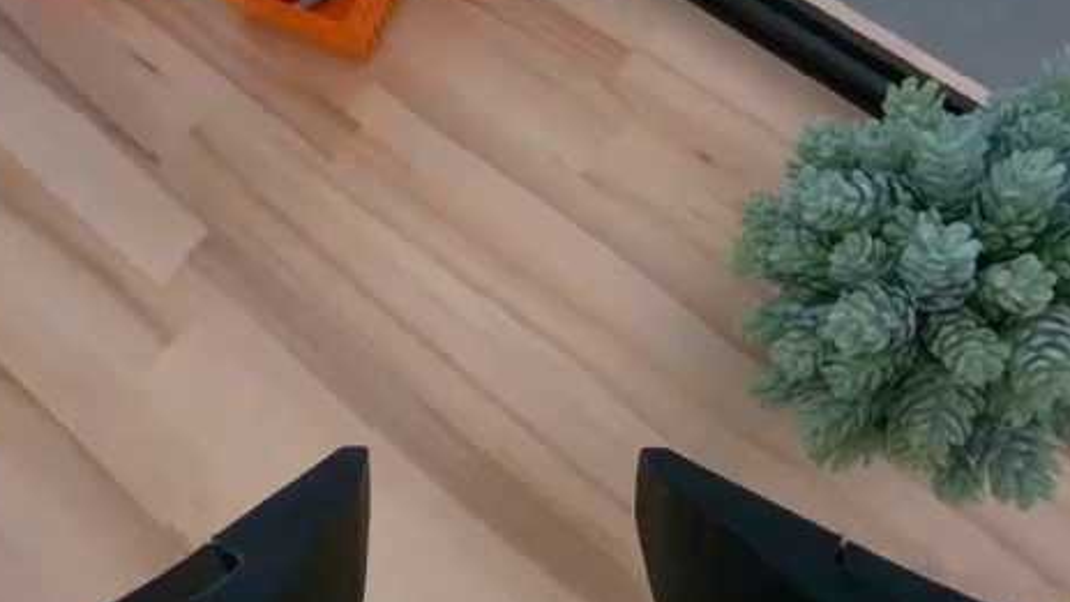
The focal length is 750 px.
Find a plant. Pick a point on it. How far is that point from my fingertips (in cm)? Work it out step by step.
Where the fingertips would meet: pixel (515, 474), depth ≈ 10.9 cm
Plant: pixel (962, 241), depth ≈ 21.4 cm
Forward = object depth − fingertip depth = 21.4 − 10.9 = 10.5 cm
Right of the fingertips ≈ 14.0 cm
Down from the fingertips ≈ -4.9 cm
Distance = √(forward² + right² + down²) = √(10.5² + 14.0² + (-4.9)²) = 18.2 cm
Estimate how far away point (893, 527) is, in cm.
33.6
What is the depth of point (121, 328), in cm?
41.2
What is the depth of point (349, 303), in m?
0.393
